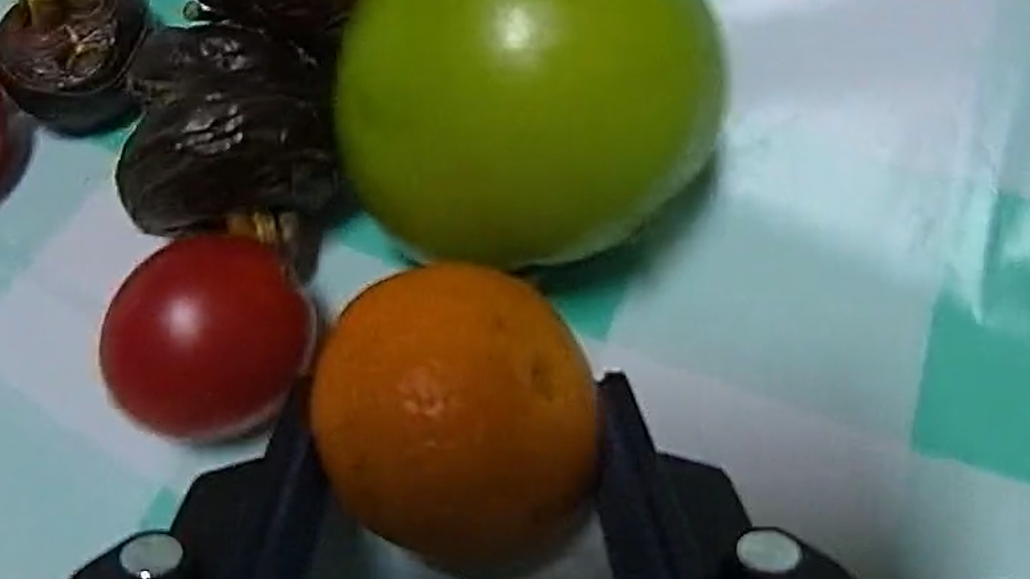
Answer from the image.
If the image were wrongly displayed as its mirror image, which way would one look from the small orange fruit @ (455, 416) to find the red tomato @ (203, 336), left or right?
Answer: Right
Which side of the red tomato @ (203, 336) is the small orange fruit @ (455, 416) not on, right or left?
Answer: Left
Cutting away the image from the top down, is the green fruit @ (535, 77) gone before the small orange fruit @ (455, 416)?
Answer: Yes
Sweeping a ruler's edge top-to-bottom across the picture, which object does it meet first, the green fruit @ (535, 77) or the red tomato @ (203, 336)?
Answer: The green fruit
